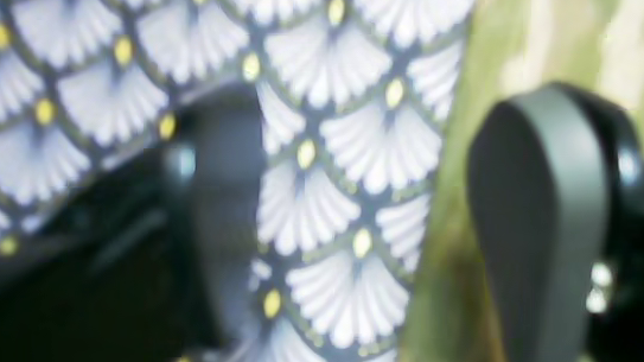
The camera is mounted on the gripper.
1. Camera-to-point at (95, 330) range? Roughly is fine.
Approx. 8 centimetres
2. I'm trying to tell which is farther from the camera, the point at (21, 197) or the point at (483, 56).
The point at (21, 197)
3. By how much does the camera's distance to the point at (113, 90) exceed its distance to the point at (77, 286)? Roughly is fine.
Approx. 12 centimetres
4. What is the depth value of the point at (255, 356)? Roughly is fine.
Approx. 18 centimetres
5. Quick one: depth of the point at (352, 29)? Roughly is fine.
Approx. 18 centimetres
